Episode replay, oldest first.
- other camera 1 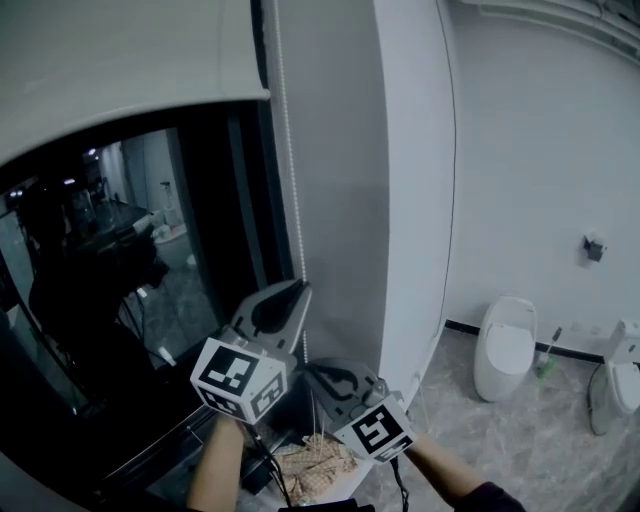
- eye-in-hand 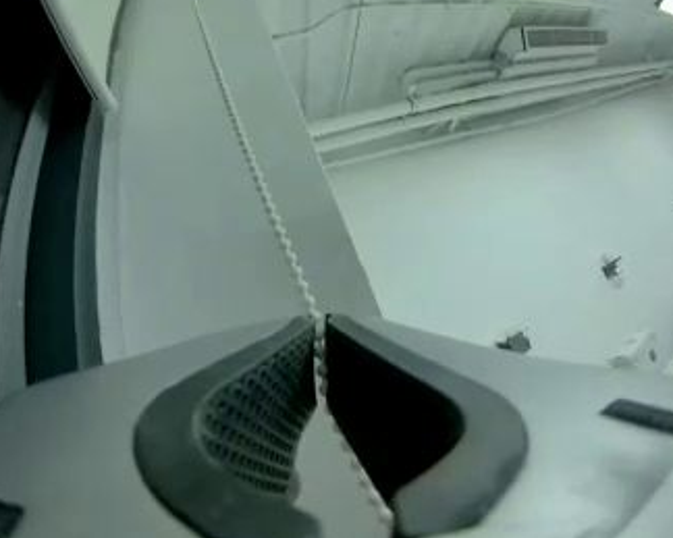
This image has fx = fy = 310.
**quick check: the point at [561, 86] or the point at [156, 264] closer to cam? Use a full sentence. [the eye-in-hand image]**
Depth-wise, of the point at [561, 86] and the point at [156, 264], the nearer is the point at [156, 264].

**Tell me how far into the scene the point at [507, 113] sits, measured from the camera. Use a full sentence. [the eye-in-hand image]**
The photo places the point at [507, 113] at a depth of 235 centimetres.

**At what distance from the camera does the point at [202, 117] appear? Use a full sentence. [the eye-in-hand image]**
The point at [202, 117] lies at roughly 31 centimetres from the camera.

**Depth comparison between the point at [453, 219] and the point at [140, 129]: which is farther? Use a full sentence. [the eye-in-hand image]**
Out of the point at [453, 219] and the point at [140, 129], the one further from the camera is the point at [453, 219].

